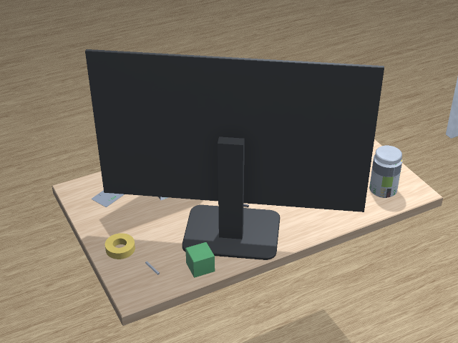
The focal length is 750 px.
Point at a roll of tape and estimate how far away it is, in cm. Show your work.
Pixel: (121, 251)
Opposite edges: (105, 246), (134, 246)
Size in the image = 134 − 105 = 29 px
True size ≈ 6.7 cm
Depth = focal length × true size ÷ size in the image = 750 × 6.7 ÷ 29 = 173.3 cm
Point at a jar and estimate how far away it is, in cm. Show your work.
Pixel: (386, 171)
Opposite edges: (382, 197), (389, 146)
Size in the image = √((389 − 382)² + (197 − 146)²) = 51 px
True size ≈ 13.1 cm
Depth = focal length × true size ÷ size in the image = 750 × 13.1 ÷ 51 = 192.6 cm
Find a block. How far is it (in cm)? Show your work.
Pixel: (200, 259)
Opposite edges: (196, 245), (204, 273)
Size in the image = √((204 − 196)² + (273 − 245)²) = 29 px
True size ≈ 6.5 cm
Depth = focal length × true size ÷ size in the image = 750 × 6.5 ÷ 29 = 168.1 cm
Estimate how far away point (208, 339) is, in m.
2.639
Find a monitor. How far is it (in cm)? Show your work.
Pixel: (235, 138)
Opposite edges: (98, 150), (370, 165)
Size in the image = √((370 − 98)² + (165 − 150)²) = 272 px
True size ≈ 59.9 cm
Depth = focal length × true size ÷ size in the image = 750 × 59.9 ÷ 272 = 165.2 cm
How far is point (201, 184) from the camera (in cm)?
170.2
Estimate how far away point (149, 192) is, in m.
1.734
